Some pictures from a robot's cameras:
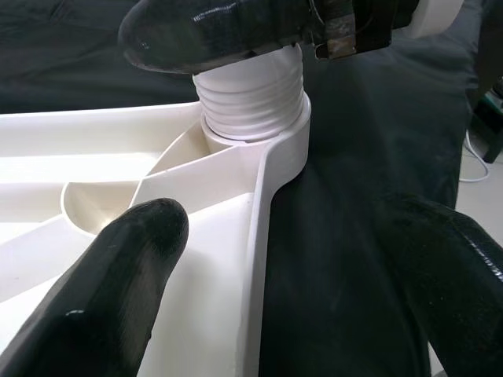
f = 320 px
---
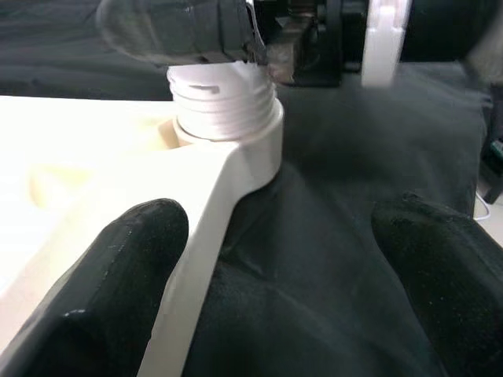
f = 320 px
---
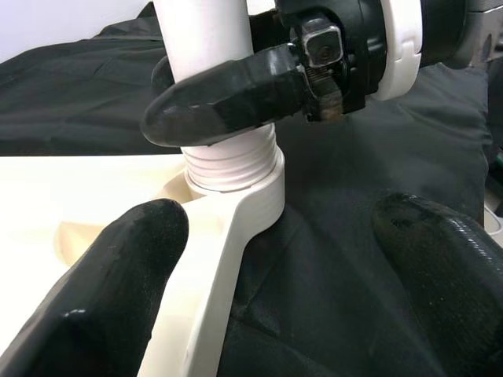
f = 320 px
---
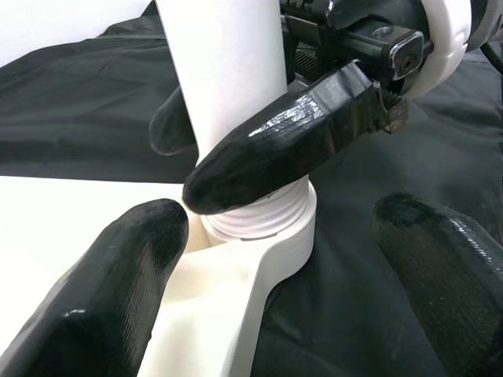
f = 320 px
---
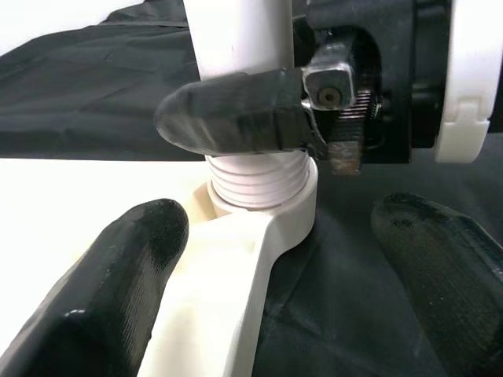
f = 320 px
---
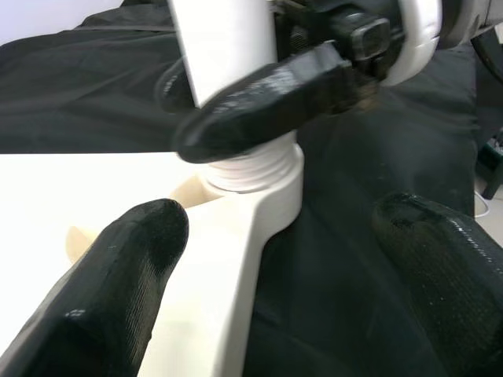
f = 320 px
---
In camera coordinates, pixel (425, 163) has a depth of 23.6 centimetres.
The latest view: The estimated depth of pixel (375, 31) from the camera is 10.7 centimetres.
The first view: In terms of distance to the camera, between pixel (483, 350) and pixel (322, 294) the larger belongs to pixel (322, 294).
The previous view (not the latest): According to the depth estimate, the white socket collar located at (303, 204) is 16.7 centimetres from the camera.
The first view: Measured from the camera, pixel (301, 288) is 13.4 centimetres away.
